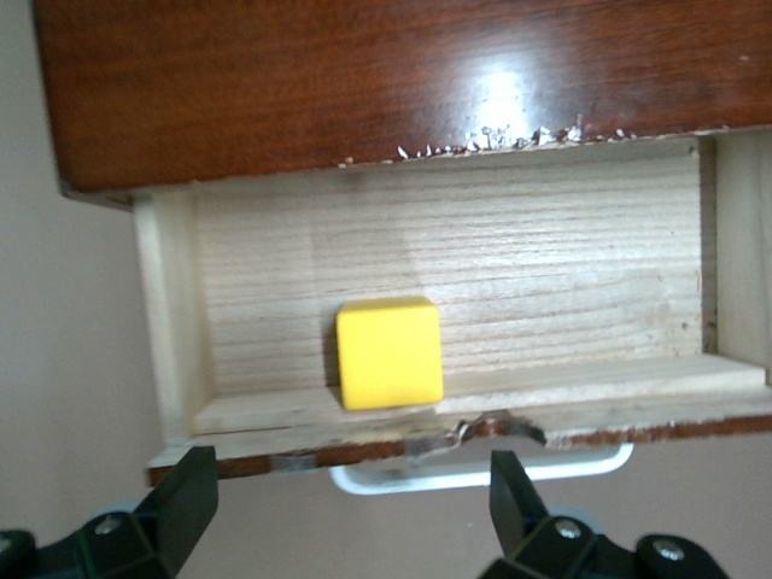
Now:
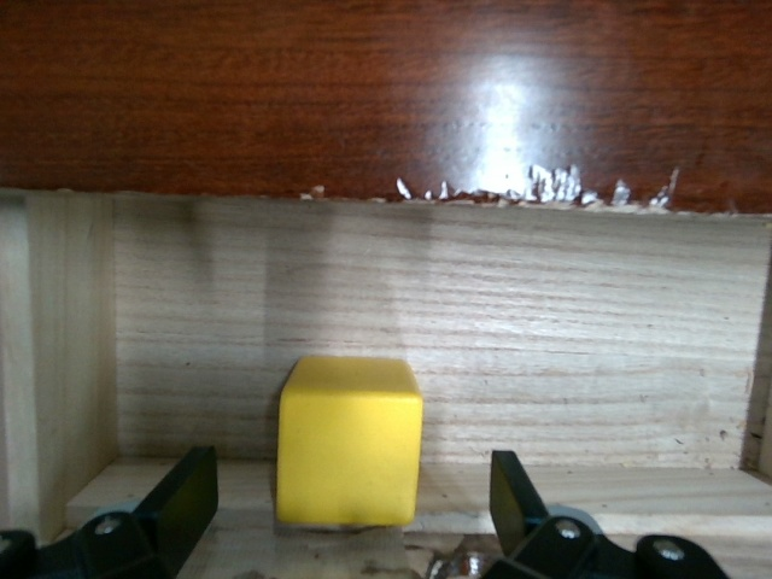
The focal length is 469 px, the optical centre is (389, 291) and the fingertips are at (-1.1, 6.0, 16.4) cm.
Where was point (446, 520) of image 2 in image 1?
[469, 402]
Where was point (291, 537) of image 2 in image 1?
[356, 423]
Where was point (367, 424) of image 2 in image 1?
[399, 329]
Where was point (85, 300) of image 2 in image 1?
[188, 274]
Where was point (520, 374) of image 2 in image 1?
[514, 296]
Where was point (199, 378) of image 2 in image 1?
[271, 328]
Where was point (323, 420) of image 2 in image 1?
[368, 330]
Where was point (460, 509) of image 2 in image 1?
[478, 393]
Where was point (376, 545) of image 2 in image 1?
[418, 419]
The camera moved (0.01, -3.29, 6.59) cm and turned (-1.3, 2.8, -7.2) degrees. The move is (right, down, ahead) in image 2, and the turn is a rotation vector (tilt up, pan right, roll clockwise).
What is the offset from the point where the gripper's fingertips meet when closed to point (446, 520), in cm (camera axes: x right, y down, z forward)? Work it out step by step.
Match in image 1: (469, 402)
Lens distortion: small
Without the rotation = (469, 402) rotated by (1.3, -2.8, 7.2) degrees = (432, 398)
Disparity in y = 398 - 520 = -122 px
Pixels from centre = 398 - 291 = 107 px
Depth = (focal length × move down - pixels from centre × move ahead) / disparity = (469 × (-3.29) - 107 × 6.59) / (-122) = (-1543.01 - 705.13) / (-122) = -2248.14 / (-122) = 18.4 cm
Right of the camera = (x - centre x) × depth / focal length = (446 - 389) × 18.4 / 469 = 2.2 cm
Down from the camera = (y - centre y) × depth / focal length = (520 - 291) × 18.4 / 469 = 9.0 cm
From the fingertips = (right, down, depth) - fingertips = (2.2, 9.0, 18.4) - (-1.1, 6.0, 16.4) = (3.3, 3.0, 2.0) cm
Between the fingers? no
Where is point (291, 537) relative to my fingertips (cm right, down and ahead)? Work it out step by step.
Match in image 1: (356, 423)
Lens distortion: small
Without the rotation = (356, 423) rotated by (1.3, -2.8, 7.2) degrees = (318, 406)
Disparity in y = 406 - 537 = -131 px
Pixels from centre = 406 - 291 = 115 px
Depth = (focal length × move down - pixels from centre × move ahead) / disparity = (469 × (-3.29) - 115 × 6.59) / (-131) = (-1543.01 - 757.85) / (-131) = -2300.86 / (-131) = 17.6 cm
Right of the camera = (x - centre x) × depth / focal length = (291 - 389) × 17.6 / 469 = -3.7 cm
Down from the camera = (y - centre y) × depth / focal length = (537 - 291) × 17.6 / 469 = 9.2 cm
From the fingertips = (right, down, depth) - fingertips = (-3.7, 9.2, 17.6) - (-1.1, 6.0, 16.4) = (-2.6, 3.2, 1.2) cm
Between the fingers? no
